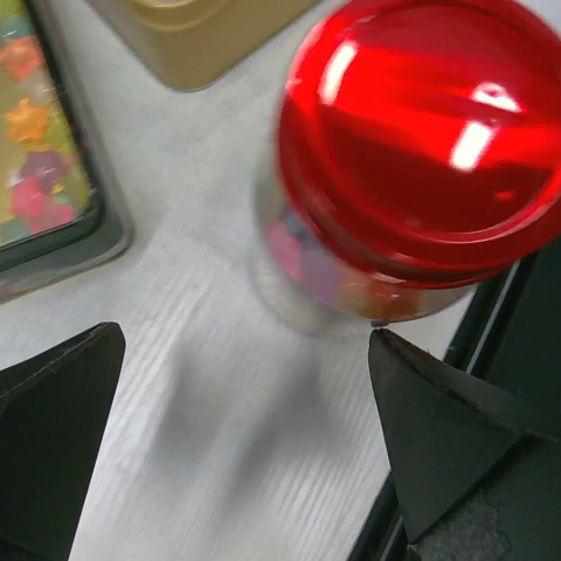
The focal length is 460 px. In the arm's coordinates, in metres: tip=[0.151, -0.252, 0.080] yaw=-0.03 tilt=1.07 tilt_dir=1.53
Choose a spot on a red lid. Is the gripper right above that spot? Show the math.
Red lid: pixel (440, 139)
Going straight down, the gripper lands at: (246, 348)
Error right in the picture ~ 0.035 m
Error up in the picture ~ 0.031 m
Picture right, in the arm's axes = (cos(yaw), sin(yaw)) = (cos(-0.03), sin(-0.03)) = (1.000, -0.030)
Picture up, in the arm's axes = (-sin(yaw), cos(yaw)) = (0.030, 1.000)
Move = error right * picture right + error up * picture up = 0.035 * (1.000, -0.030) + 0.031 * (0.030, 1.000) = (0.036, 0.030) m
New position = tip + move = (0.151, -0.252) + (0.036, 0.030) = (0.187, -0.222) m
Distance to move = sqrt(0.036**2 + 0.030**2) = 0.047 m
Lined up (within 0.02 m)? 0.047 >= 0.02, so no
